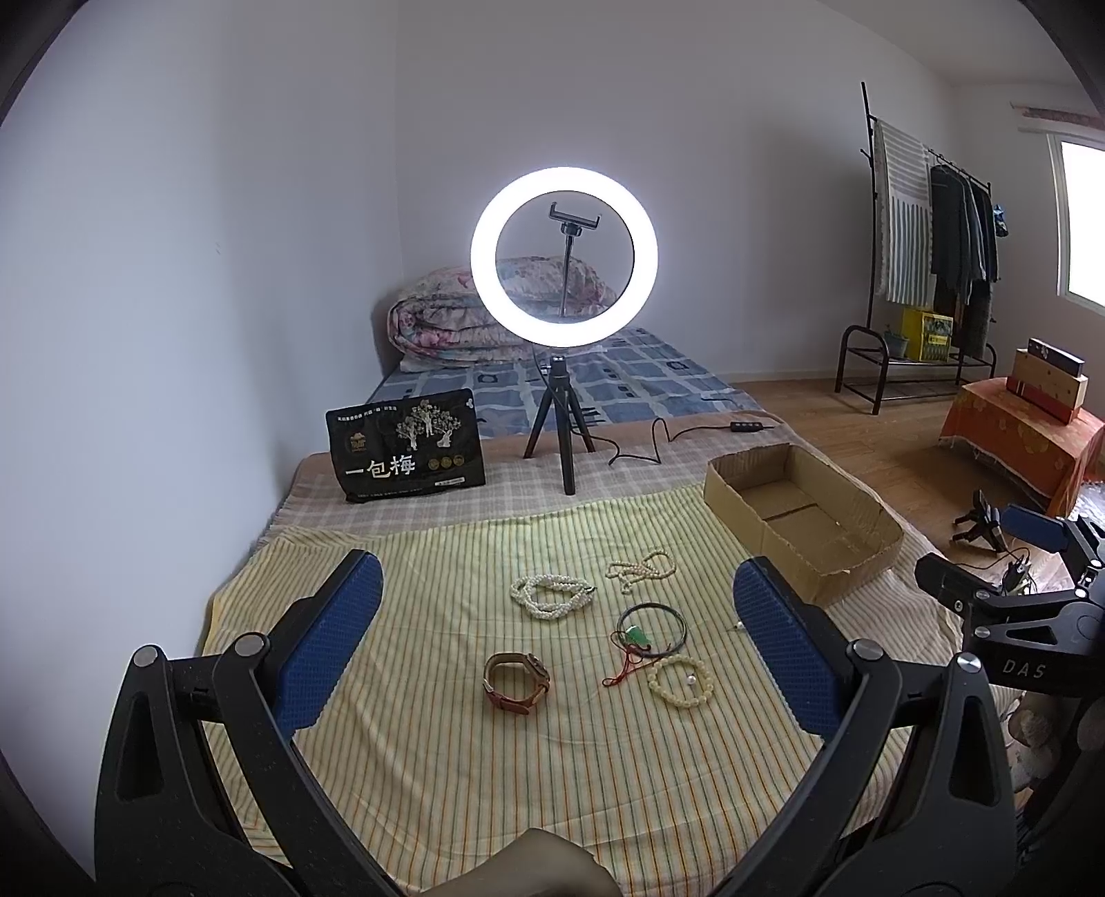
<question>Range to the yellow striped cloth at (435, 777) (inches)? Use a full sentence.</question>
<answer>The estimated depth of the yellow striped cloth at (435, 777) from the camera is 9.8 in.</answer>
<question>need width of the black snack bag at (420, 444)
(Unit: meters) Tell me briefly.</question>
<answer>The black snack bag at (420, 444) is roughly 0.148 m across.</answer>
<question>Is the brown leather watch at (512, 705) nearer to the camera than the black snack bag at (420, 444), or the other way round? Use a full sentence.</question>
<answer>Of the black snack bag at (420, 444) and the brown leather watch at (512, 705), nearest the camera position is the brown leather watch.</answer>
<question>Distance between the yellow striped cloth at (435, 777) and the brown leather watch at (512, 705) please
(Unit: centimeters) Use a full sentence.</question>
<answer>distance from the yellow striped cloth at (435, 777) to the brown leather watch at (512, 705) is roughly 9.4 cm</answer>
